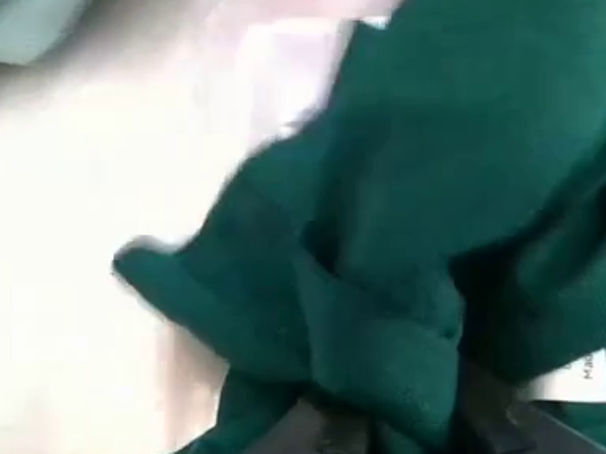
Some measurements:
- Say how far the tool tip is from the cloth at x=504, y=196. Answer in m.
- The cloth at x=504, y=196 is located 0.042 m from the end effector's fingertips.
